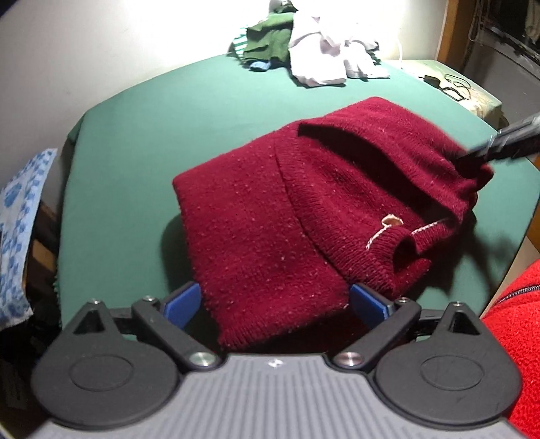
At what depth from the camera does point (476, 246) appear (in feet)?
0.71

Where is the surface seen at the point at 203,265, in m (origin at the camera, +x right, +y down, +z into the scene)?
(-0.049, 0.028, 0.162)

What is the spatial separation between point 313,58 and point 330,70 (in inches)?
1.79

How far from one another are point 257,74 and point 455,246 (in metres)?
0.48

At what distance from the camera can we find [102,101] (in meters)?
0.49

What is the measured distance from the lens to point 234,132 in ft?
1.11

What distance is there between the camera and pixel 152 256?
0.755 feet

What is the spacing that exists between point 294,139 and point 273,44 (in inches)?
15.45

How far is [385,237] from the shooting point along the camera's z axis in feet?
0.55

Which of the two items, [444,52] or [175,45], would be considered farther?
[444,52]

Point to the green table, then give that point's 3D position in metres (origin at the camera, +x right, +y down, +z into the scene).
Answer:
(142, 141), at (-0.212, -0.128, 0.346)

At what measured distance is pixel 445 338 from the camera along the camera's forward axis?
2.37 inches

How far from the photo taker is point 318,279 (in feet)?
0.50

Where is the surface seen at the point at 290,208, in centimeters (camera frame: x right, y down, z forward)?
(1.0, -1.0, 18.2)

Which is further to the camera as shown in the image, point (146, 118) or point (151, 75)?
point (151, 75)

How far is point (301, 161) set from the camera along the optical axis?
213 mm

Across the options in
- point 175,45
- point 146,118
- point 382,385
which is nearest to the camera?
point 382,385

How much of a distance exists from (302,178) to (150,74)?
603 millimetres
